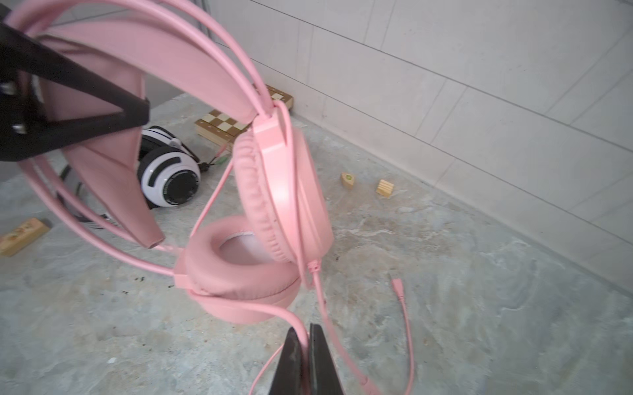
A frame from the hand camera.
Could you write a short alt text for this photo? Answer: A pink headset is held by a gripper above a grey, marbled surface, with another headset and small wooden items behind it.
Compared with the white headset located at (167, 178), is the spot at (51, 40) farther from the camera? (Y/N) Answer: N
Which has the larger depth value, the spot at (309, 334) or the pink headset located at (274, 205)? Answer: The pink headset located at (274, 205)
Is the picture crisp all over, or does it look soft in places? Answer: It looks rather soft and slightly hazy, especially in the background.
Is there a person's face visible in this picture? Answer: No, there is no face anywhere in view.
